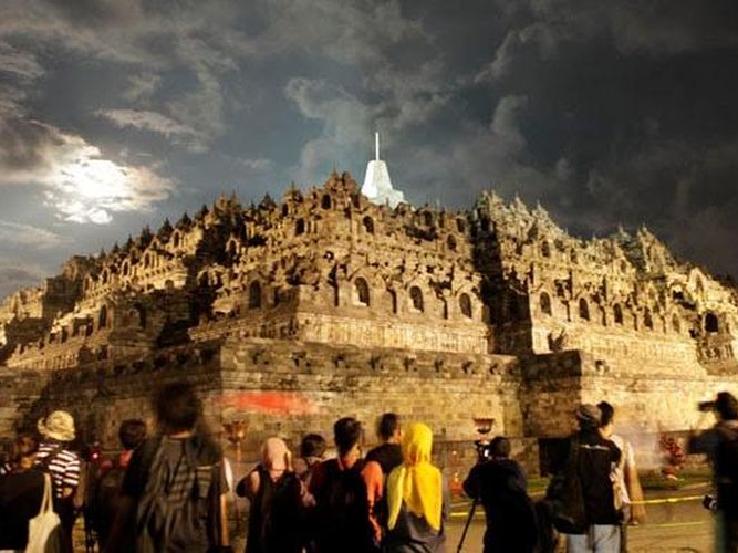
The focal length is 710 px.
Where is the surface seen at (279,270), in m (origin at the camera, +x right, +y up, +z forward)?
(-4.81, 0.33, 38.12)

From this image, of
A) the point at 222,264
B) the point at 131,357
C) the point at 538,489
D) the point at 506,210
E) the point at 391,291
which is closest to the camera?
the point at 538,489

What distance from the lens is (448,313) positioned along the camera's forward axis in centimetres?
3926

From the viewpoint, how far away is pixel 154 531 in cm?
548

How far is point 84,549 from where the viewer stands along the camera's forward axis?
1319 cm

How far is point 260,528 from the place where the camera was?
6.85 metres

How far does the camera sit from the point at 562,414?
2838 centimetres

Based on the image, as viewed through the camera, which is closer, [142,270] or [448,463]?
[448,463]

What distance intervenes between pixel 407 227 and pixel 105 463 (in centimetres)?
3989

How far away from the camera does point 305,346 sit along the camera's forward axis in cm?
2412

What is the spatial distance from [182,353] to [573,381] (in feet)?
50.0

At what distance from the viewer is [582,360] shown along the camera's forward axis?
28.7 meters

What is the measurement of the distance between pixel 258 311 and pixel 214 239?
59.5 feet

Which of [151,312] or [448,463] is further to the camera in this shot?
[151,312]

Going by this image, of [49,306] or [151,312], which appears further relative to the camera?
[49,306]

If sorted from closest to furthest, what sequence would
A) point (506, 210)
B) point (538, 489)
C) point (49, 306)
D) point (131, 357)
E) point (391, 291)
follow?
point (538, 489) → point (131, 357) → point (391, 291) → point (49, 306) → point (506, 210)

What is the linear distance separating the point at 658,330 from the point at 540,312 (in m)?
13.2

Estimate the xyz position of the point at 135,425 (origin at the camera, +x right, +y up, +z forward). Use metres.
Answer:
(-2.34, -1.49, 7.11)

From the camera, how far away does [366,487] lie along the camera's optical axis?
6.85m

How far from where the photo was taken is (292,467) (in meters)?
7.35

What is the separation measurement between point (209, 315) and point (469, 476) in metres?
34.3

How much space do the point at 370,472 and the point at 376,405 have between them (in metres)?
18.4

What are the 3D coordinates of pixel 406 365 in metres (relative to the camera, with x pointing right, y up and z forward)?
(1.39, -3.30, 26.34)
